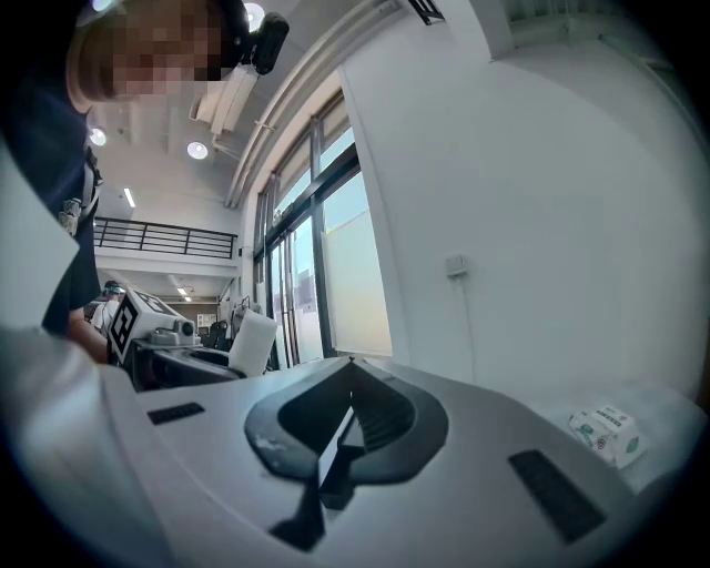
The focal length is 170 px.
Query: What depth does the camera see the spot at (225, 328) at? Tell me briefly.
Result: I'd estimate 2.35 m.
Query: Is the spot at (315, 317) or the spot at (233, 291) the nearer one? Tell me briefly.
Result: The spot at (315, 317) is the nearer one.
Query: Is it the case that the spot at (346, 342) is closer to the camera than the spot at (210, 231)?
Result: yes
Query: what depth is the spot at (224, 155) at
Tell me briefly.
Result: 3.10 m or so.
